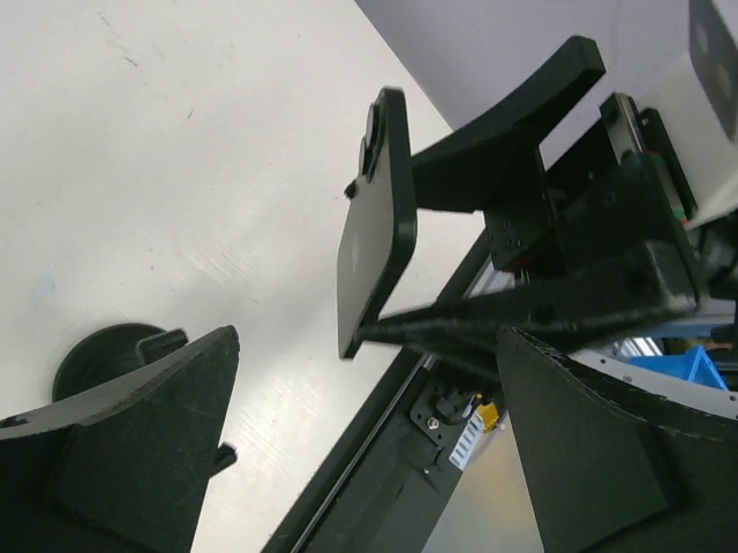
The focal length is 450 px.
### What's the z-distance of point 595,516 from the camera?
Close to 8.2cm.

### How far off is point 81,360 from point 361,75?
Roughly 44.5cm.

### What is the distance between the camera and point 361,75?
56.9cm from the camera.

